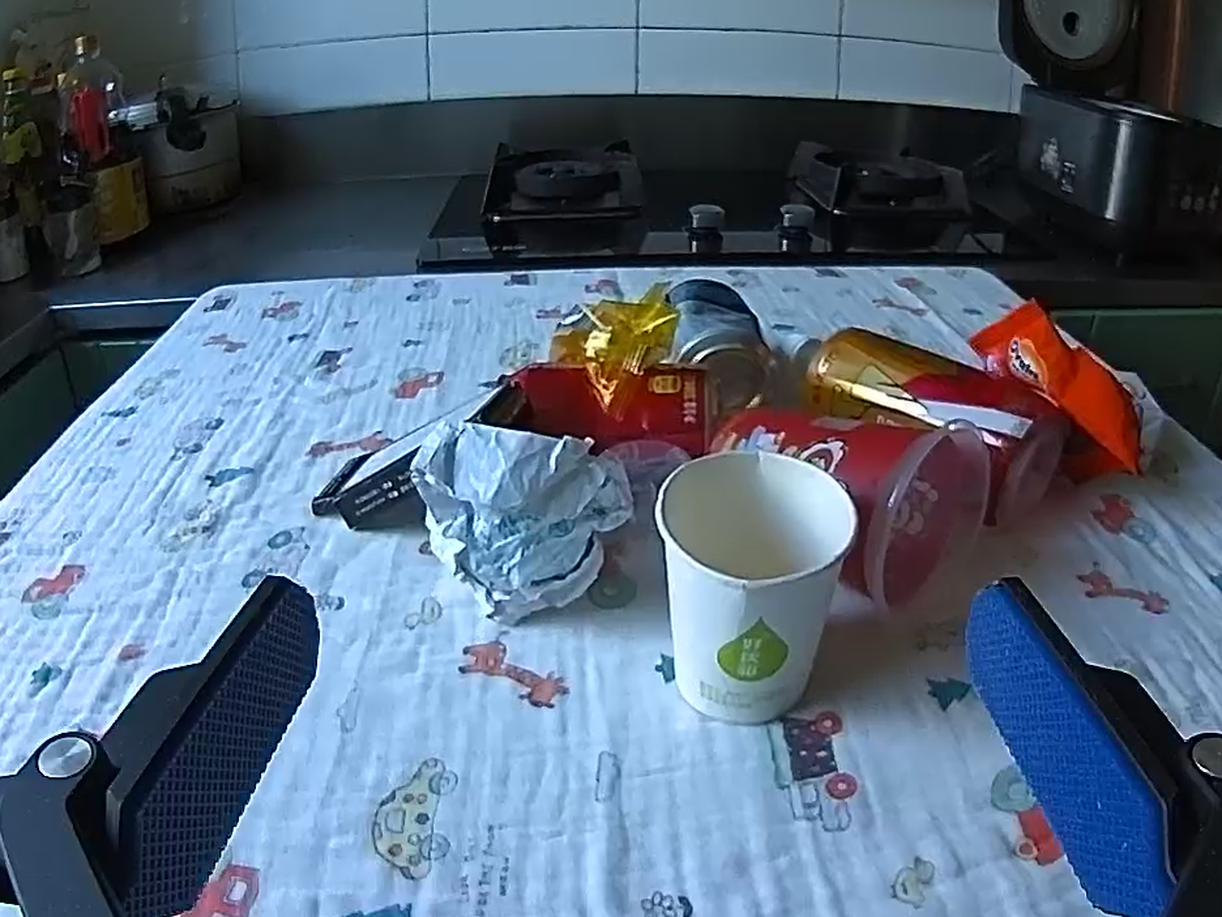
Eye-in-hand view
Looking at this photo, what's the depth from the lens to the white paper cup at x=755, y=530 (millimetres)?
298 millimetres.
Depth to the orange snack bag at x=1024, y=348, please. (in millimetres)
373 millimetres.
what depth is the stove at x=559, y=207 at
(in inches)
38 inches.
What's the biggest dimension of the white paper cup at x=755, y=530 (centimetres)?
10 centimetres.
